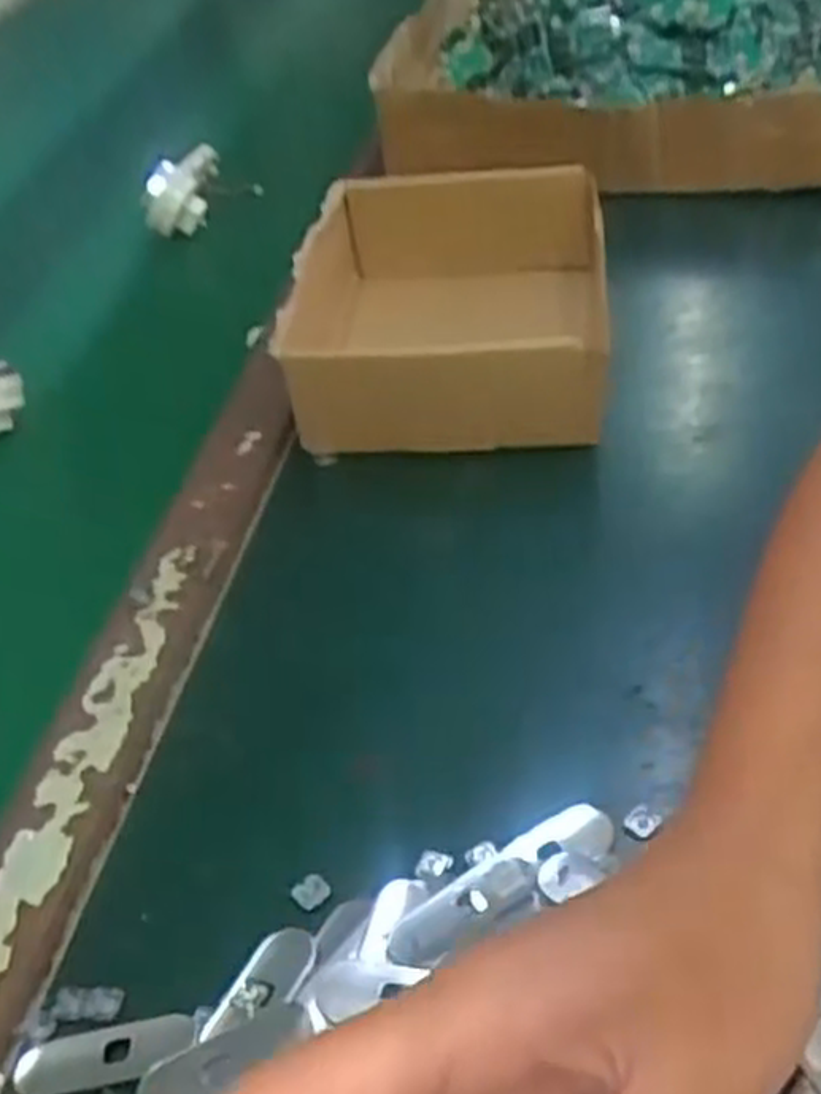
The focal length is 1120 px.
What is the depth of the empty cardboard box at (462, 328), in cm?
53.5
